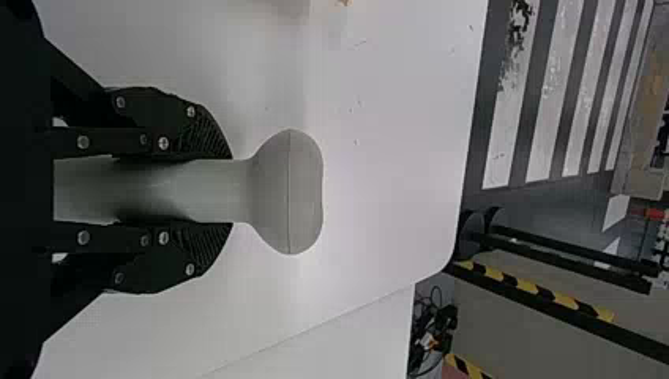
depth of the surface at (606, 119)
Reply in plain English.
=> Relative to the camera, the surface at (606, 119) sits at a depth of 409.8 centimeters.
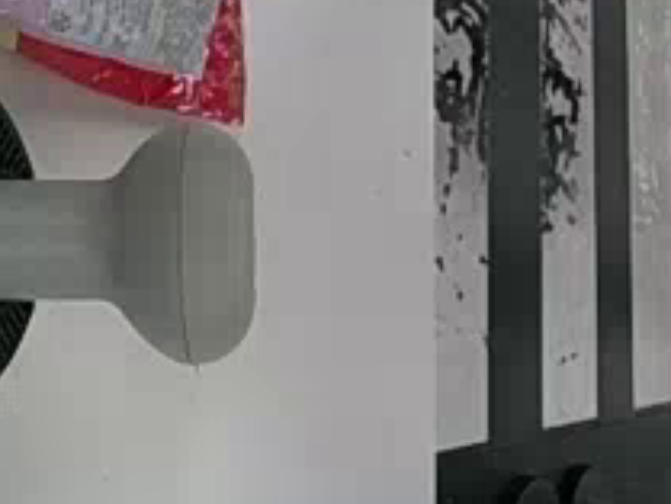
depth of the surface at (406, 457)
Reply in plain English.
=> Relative to the camera, the surface at (406, 457) sits at a depth of 49.3 centimeters.
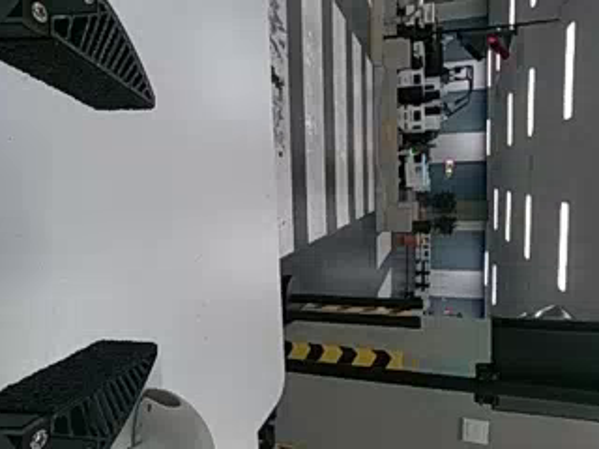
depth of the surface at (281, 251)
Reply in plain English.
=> Relative to the camera, the surface at (281, 251) sits at a depth of 268.6 centimeters.
